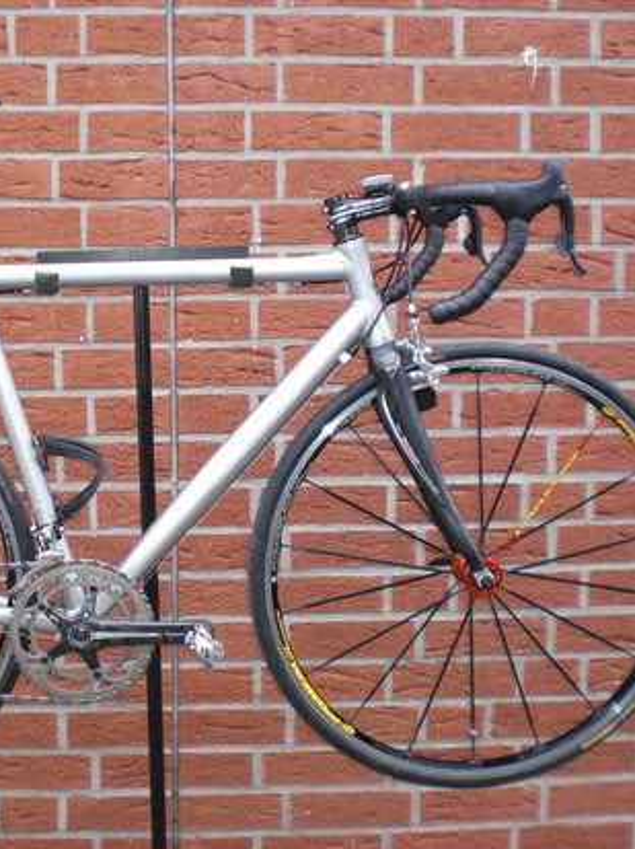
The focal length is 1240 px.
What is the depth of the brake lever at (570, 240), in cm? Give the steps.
Edge pixels: (566, 197), (580, 274)
True size ≈ 10.0 cm
Apparent size = √((580 - 566)² + (274 - 197)²) = 78 px
Depth = focal length × true size / apparent size = 1240 × 10.0 / 78 = 159.0 cm
